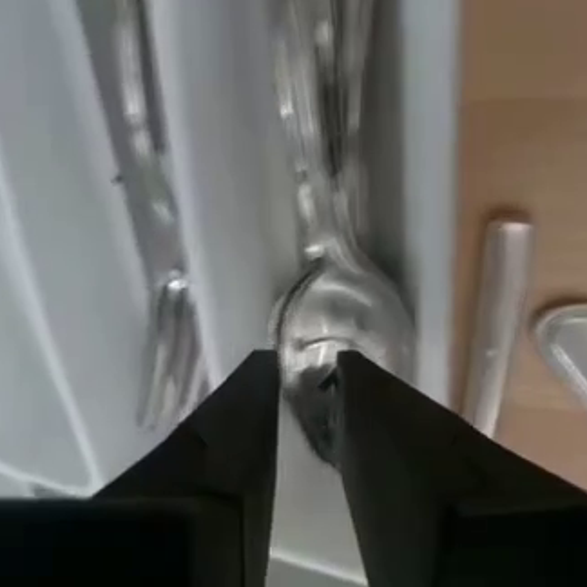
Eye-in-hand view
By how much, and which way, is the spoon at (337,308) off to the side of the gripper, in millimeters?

Right 11 millimeters.

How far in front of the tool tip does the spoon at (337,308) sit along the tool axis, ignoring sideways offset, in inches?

2.1 inches.

